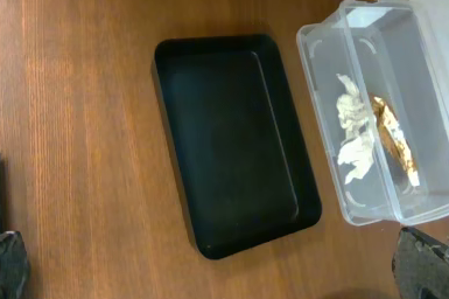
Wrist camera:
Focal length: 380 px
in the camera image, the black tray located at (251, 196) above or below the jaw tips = above
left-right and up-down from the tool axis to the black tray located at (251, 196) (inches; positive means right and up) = [+1.9, -10.0]
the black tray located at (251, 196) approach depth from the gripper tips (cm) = 34.4
